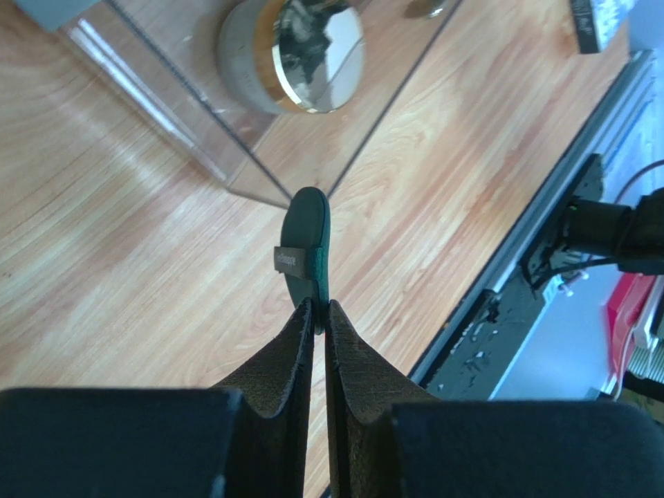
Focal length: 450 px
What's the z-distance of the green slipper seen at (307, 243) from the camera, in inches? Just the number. 5.2
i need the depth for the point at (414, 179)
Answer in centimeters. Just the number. 35.2
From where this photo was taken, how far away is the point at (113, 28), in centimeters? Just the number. 19.2
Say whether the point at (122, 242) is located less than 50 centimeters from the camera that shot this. yes
